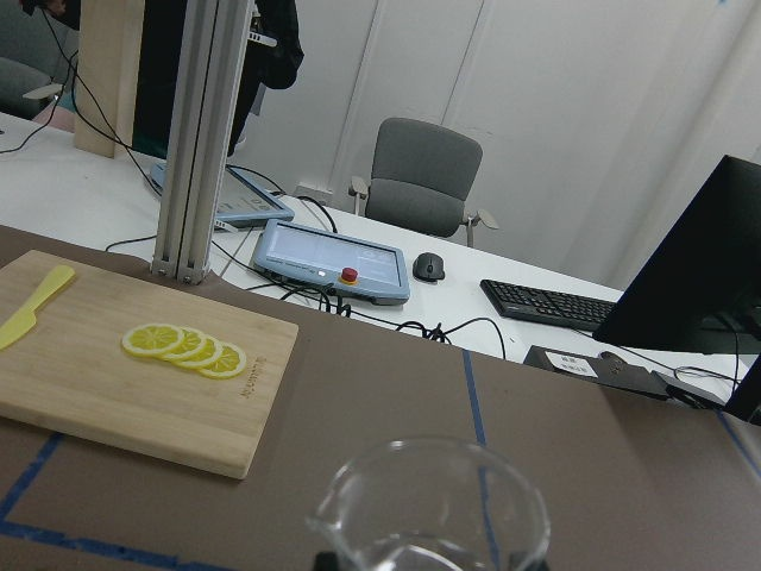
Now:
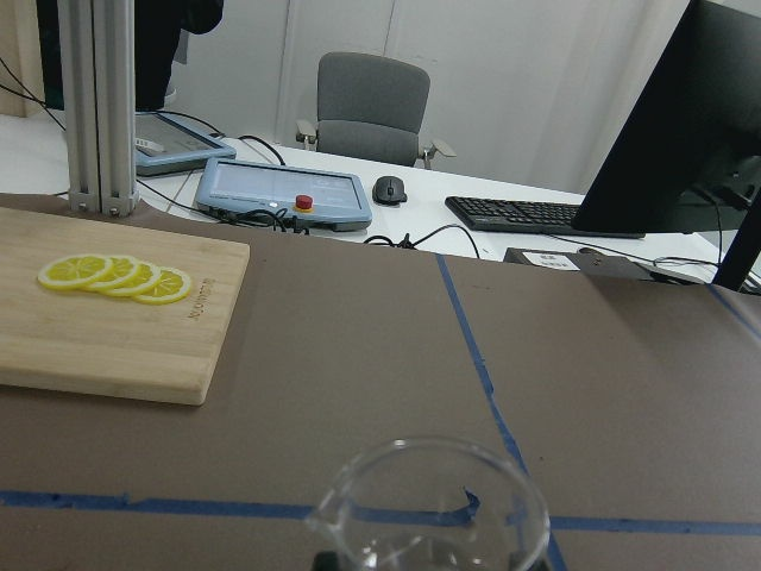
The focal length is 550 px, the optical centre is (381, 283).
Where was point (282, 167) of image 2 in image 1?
[334, 234]
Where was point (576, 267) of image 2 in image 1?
[594, 373]
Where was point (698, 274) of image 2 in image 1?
[717, 389]
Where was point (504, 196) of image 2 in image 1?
[538, 284]
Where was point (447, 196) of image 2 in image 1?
[483, 279]
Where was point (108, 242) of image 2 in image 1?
[181, 311]
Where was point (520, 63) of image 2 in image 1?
[572, 145]
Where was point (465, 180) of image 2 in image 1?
[502, 262]
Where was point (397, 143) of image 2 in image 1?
[443, 208]
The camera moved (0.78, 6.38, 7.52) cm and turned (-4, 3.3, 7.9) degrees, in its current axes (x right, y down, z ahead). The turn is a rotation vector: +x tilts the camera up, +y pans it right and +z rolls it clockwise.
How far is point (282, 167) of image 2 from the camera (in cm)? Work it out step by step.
Match in image 1: (334, 234)
Lens distortion: small
Corrected for the turn = (334, 234) rotated by (4, -3.3, -7.9) degrees = (292, 204)
Shift in y = 204 - 167 = 37 px
Pixels from centre = 204 - 283 = -79 px
Depth = (focal length × move down - pixels from centre × move ahead) / shift = (550 × 6.38 - (-79) × 7.52) / 37 = (3509 - (-594.08)) / 37 = 4103.08 / 37 = 110.9 cm
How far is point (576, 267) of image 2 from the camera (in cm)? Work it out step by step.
Match in image 1: (594, 373)
Lens distortion: small
Corrected for the turn = (594, 373) rotated by (4, -3.3, -7.9) degrees = (564, 306)
Shift in y = 306 - 267 = 39 px
Pixels from centre = 306 - 283 = 23 px
Depth = (focal length × move down - pixels from centre × move ahead) / shift = (550 × 6.38 - 23 × 7.52) / 39 = (3509 - 172.96) / 39 = 3336.04 / 39 = 85.5 cm
